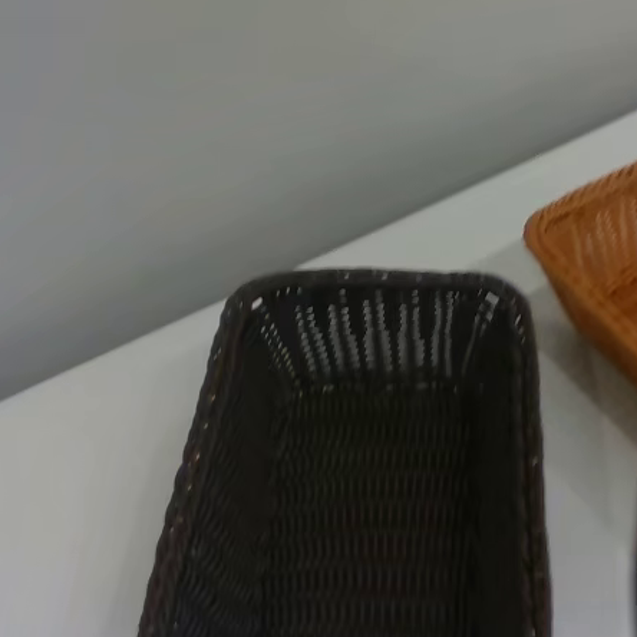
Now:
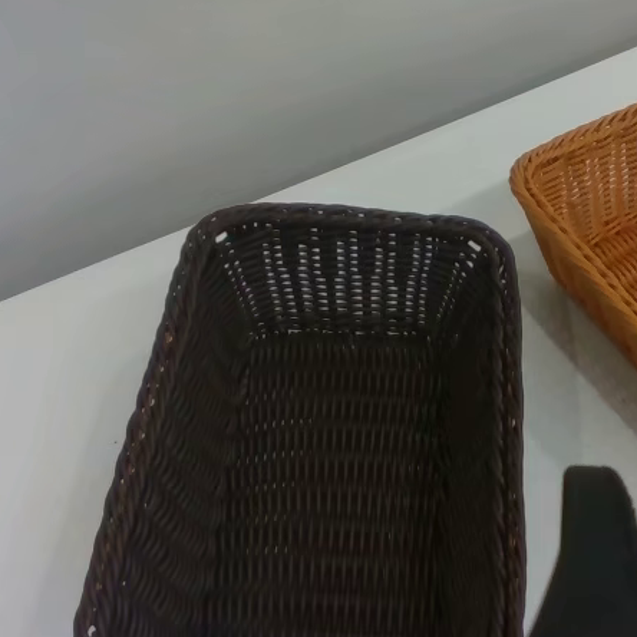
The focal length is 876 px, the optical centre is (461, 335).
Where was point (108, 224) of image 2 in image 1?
[155, 299]
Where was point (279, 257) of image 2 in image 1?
[311, 319]
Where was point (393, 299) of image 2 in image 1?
[420, 352]
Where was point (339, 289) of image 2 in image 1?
[368, 346]
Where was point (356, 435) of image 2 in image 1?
[390, 483]
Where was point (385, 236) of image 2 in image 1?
[408, 294]
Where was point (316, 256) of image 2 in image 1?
[345, 316]
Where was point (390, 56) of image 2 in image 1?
[411, 129]
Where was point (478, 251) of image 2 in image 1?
[496, 304]
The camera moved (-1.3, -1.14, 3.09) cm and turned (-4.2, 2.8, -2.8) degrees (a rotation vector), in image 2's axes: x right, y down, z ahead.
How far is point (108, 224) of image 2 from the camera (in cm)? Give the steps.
Match in image 1: (155, 299)
Lens distortion: small
Corrected for the turn = (155, 299) rotated by (4.2, -2.8, 2.8) degrees = (108, 217)
Shift in y = 217 - 224 = -7 px, too small to triangulate
Estimated depth ≈ 74.0 cm
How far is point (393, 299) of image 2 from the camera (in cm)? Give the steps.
Match in image 1: (420, 352)
Lens distortion: small
Corrected for the turn = (420, 352) rotated by (4.2, -2.8, 2.8) degrees = (378, 285)
Shift in x = 378 - 393 = -15 px
Pixels from centre = 378 - 461 = -83 px
Depth = (focal length * move right - pixels from centre * move ahead) / shift = (876 * (-1.3) - (-83) * 3.09) / (-15) = (-1138.8 - (-256.47)) / (-15) = -882.33 / (-15) = 58.8 cm
